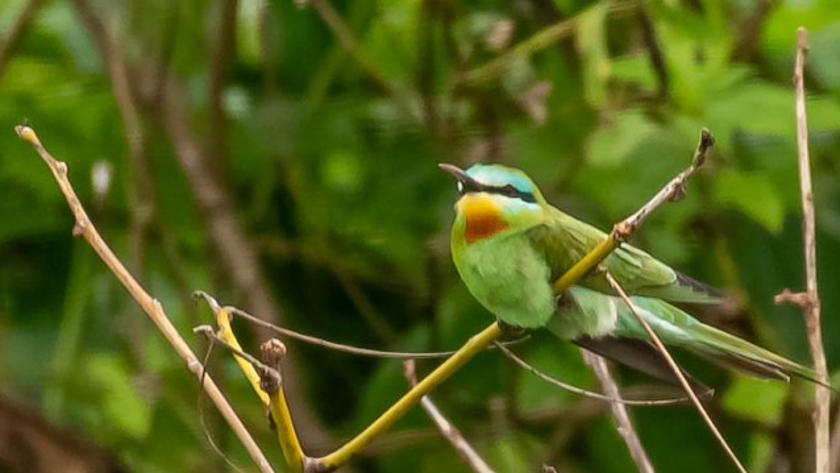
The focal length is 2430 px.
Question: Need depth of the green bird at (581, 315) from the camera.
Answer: I'd say 126 centimeters.

